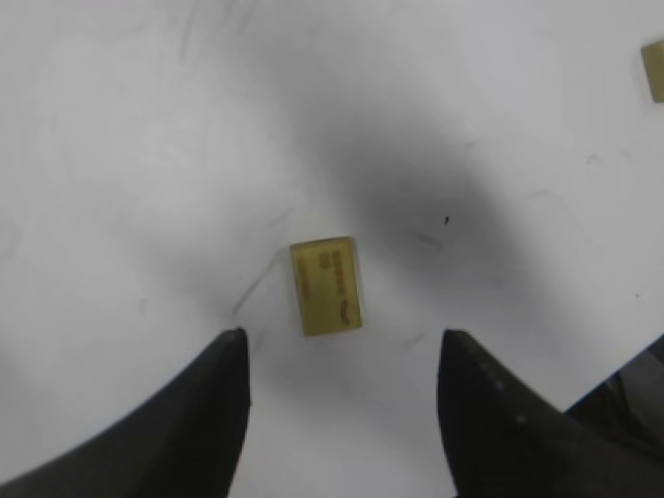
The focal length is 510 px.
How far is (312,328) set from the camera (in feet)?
0.62

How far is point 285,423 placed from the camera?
204 mm

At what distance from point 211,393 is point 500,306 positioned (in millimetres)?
145

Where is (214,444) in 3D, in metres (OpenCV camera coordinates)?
(-0.021, 0.039, 0.092)

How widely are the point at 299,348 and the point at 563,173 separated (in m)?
0.12

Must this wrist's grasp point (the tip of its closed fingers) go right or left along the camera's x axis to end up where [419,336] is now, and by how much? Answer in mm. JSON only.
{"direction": "right", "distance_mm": 32}

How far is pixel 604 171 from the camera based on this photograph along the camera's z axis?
0.20 m

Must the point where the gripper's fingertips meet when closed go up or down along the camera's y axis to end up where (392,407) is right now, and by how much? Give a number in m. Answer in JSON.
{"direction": "down", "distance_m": 0.040}

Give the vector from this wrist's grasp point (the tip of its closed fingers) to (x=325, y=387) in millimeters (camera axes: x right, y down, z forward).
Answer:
(-5, 31, 82)

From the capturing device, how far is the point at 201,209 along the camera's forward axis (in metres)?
0.19

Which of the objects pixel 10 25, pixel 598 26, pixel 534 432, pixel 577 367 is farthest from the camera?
pixel 577 367

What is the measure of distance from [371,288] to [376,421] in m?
0.06

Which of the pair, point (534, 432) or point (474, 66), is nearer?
point (534, 432)

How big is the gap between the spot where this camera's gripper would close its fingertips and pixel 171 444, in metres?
0.05

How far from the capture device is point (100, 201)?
0.18 metres

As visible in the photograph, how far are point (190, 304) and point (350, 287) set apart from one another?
0.06 metres

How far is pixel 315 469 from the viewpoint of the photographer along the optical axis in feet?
0.68

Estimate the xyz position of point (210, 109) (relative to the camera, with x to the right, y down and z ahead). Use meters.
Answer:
(-0.044, -0.043, 0.182)

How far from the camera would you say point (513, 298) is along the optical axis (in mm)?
205

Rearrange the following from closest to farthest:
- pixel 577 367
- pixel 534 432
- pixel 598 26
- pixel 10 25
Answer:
1. pixel 534 432
2. pixel 10 25
3. pixel 598 26
4. pixel 577 367

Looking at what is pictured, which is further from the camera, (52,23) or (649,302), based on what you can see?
(649,302)

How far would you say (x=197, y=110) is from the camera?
18.2 centimetres

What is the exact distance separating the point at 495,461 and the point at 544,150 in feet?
0.47

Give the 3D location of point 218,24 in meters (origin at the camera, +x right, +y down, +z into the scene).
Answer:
(-0.040, -0.071, 0.178)

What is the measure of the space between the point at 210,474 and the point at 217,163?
0.12 metres

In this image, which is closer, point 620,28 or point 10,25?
point 10,25

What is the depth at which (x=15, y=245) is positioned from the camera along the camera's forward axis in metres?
0.18
